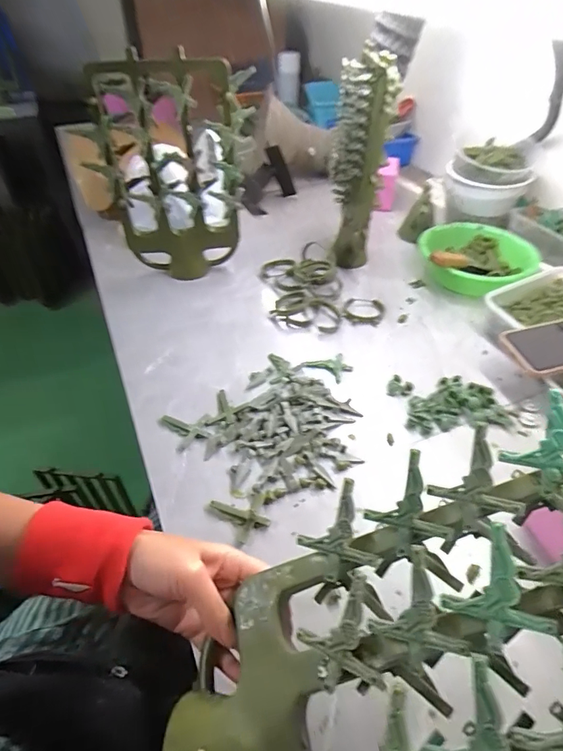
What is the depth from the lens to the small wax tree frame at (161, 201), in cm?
73.3
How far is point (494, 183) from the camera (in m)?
0.842
